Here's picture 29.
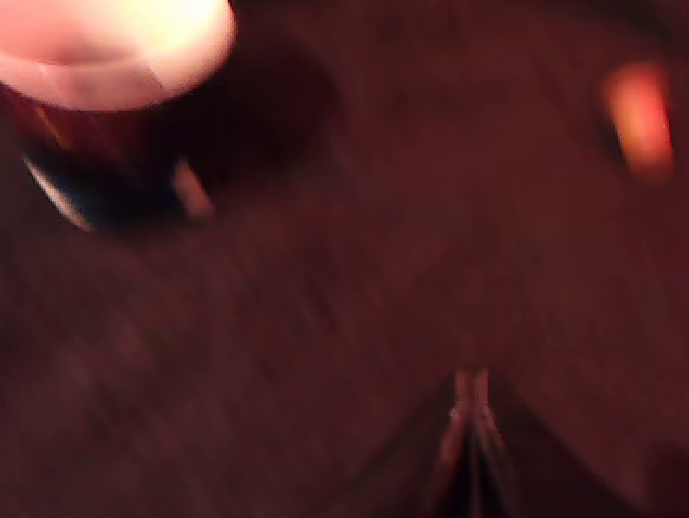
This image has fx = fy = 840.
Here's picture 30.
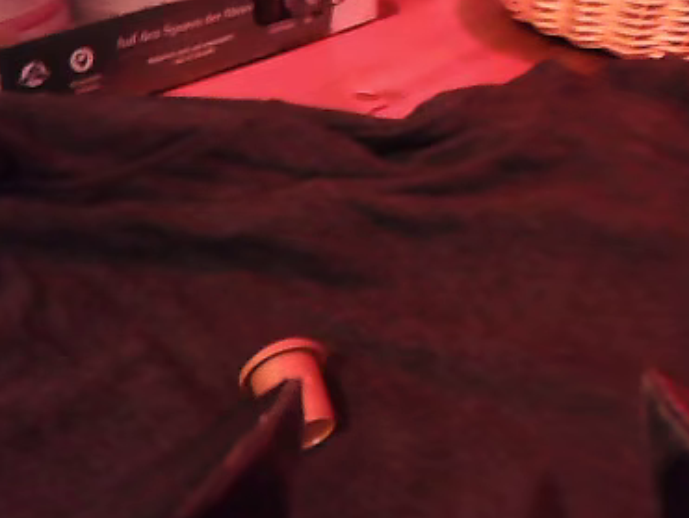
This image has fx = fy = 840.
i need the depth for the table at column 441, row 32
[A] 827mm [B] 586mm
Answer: B
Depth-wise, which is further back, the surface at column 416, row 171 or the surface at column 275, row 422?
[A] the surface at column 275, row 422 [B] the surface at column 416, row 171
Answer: B
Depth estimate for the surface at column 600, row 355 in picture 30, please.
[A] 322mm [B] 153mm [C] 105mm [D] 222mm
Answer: A
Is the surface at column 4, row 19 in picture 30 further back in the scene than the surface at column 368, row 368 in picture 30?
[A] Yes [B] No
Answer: A
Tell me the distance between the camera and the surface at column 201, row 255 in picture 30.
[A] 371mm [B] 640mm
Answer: A
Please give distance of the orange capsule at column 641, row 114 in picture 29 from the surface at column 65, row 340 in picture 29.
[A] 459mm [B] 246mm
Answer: B
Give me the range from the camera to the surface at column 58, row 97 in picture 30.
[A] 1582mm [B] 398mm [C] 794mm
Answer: B
